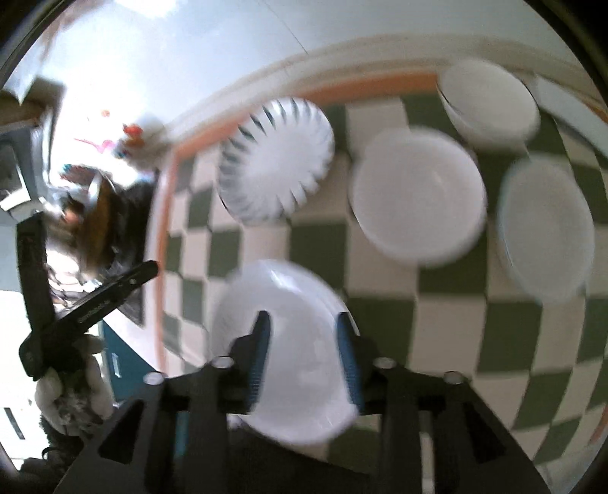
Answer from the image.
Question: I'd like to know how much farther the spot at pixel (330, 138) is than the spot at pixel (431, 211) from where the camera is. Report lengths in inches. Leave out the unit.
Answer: 1.9

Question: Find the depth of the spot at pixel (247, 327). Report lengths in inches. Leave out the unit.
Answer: 10.4

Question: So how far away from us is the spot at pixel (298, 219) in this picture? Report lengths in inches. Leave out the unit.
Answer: 10.7

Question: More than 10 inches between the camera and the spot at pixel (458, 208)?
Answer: no

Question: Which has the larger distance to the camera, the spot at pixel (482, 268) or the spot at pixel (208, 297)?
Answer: spot at pixel (208, 297)

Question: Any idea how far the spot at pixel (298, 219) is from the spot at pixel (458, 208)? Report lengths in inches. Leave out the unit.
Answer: 6.8

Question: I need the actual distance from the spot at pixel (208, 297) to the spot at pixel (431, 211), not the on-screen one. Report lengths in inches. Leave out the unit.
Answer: 12.6

